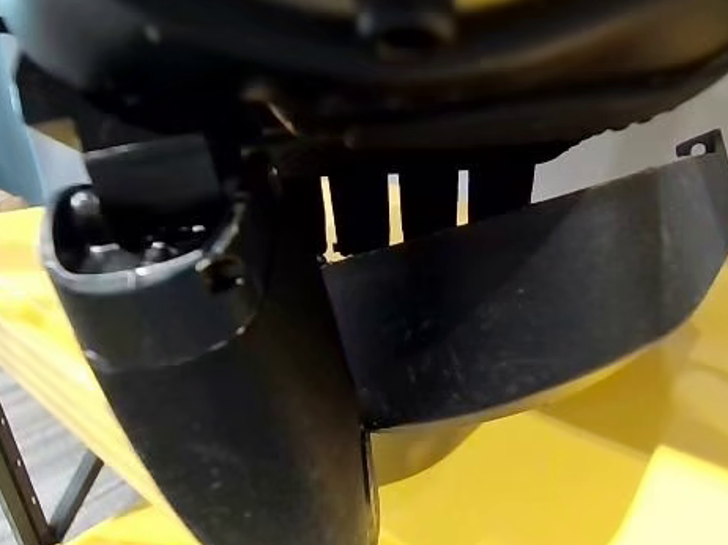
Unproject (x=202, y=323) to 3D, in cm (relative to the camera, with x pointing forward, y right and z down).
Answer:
(5.5, -1.8, 0.6)

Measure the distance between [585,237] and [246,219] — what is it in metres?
0.058

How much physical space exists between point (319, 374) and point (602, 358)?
5.0 centimetres

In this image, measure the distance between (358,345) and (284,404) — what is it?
0.020 meters

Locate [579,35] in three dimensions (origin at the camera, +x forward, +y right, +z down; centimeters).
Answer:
(5.4, 2.4, -2.6)

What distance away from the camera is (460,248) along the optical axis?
0.260 feet

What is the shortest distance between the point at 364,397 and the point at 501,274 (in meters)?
0.030

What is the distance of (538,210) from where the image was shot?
81mm

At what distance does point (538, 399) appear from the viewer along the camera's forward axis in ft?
0.262

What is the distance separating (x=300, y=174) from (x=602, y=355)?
0.194ft

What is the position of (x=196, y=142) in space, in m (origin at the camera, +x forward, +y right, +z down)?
(0.058, -0.019, -0.015)

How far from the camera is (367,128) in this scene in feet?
0.204

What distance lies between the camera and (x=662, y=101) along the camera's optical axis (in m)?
0.066

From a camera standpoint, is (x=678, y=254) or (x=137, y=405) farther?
(x=678, y=254)

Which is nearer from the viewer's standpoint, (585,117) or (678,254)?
(585,117)

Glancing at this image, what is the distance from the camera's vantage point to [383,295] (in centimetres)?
7.9

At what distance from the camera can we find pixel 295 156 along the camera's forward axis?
0.070m

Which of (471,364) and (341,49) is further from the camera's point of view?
(471,364)

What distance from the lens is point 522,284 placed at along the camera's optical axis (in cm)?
7.8

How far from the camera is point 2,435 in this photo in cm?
61.1
